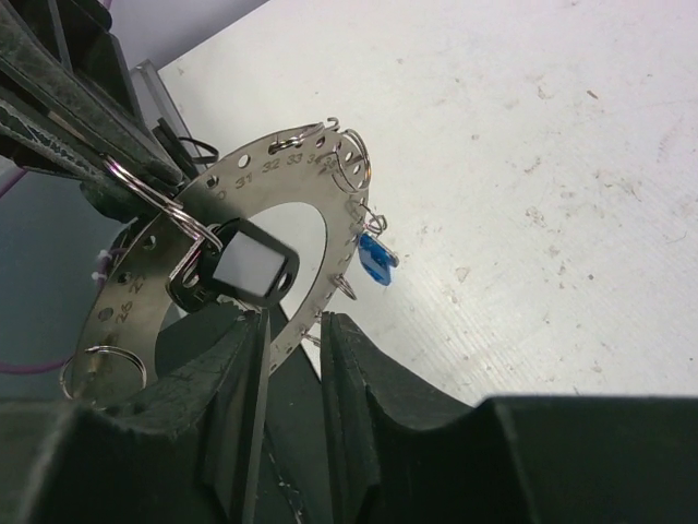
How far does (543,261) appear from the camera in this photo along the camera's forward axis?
0.396 meters

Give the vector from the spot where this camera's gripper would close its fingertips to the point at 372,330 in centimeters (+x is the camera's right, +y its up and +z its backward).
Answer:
(3.6, -3.9, -25.1)

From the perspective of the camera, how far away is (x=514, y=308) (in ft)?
1.259

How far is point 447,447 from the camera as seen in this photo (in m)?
0.046

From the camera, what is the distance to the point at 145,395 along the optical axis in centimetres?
7.8

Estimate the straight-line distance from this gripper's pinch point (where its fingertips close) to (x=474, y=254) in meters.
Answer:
0.290

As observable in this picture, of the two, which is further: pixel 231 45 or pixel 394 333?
pixel 231 45

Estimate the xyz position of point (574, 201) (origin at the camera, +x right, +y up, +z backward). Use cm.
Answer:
(18.7, 5.1, -41.3)

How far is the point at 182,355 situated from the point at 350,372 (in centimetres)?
36.3

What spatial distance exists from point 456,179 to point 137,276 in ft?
1.223

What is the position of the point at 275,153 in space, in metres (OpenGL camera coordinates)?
(-0.020, 0.029, -0.127)

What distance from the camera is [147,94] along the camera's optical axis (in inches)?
23.28

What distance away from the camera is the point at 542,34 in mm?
501

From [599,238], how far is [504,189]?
3.35 inches

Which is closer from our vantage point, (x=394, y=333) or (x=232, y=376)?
(x=232, y=376)

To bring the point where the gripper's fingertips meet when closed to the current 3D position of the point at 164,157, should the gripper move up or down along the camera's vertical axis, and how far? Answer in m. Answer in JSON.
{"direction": "up", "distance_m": 0.044}

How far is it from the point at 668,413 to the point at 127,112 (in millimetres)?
137

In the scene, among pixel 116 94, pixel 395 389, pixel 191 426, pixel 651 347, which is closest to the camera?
pixel 191 426

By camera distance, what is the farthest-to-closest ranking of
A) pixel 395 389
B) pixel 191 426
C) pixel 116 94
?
pixel 116 94, pixel 395 389, pixel 191 426

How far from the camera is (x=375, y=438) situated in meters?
0.068

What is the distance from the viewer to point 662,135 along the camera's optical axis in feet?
1.389

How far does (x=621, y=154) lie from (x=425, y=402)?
42.4 cm

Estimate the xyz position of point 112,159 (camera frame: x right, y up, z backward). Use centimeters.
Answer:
(-5.6, 2.4, -10.8)

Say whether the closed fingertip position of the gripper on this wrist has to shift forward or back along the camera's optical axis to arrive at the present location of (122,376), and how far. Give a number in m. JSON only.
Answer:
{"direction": "back", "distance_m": 0.024}

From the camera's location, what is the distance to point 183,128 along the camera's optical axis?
1.823ft

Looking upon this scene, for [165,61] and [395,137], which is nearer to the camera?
[395,137]

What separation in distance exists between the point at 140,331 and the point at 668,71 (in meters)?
0.511
